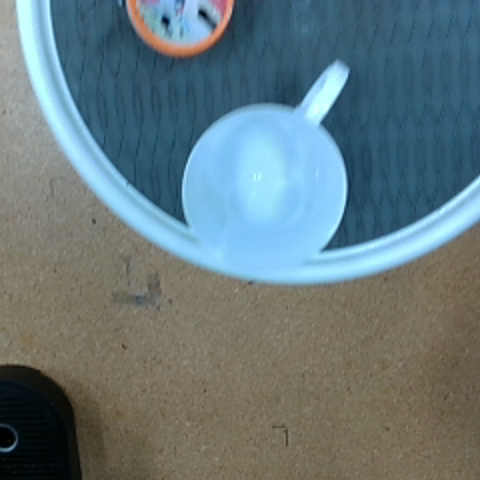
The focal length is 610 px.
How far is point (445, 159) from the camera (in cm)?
34.5
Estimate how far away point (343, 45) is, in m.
0.333
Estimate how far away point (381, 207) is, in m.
0.352
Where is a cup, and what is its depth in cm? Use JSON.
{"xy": [265, 191], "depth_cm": 33.3}
